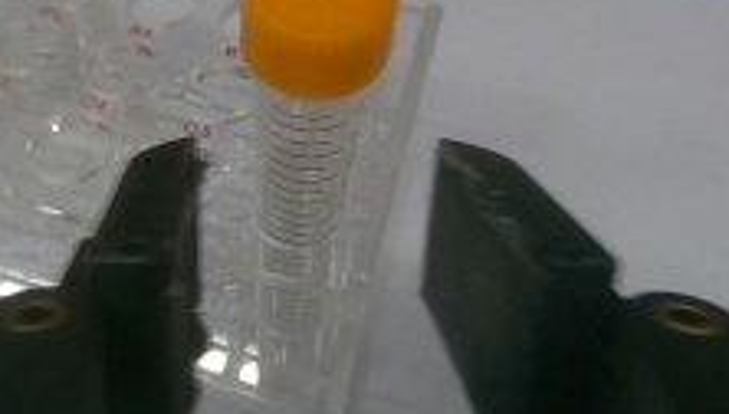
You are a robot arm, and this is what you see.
I'm checking: point (100, 159) further than 0.066m from the camera? (yes/no)
Yes

What's the distance to point (589, 317) from the camera position in m?
Approximately 0.077m

Which is nearer to us in this shot, point (34, 323) or point (444, 271)?
Point (34, 323)

Is point (270, 211) at less than 0.1m from the camera? (yes/no)
No

how far away is point (80, 326) from the camera in this shot
I need it in m.
Approximately 0.067m

From this vantage point, how far off is point (412, 50) in m?
Approximately 0.159m

Straight-line distance, point (270, 211) to point (444, 271) in m?
Approximately 0.039m

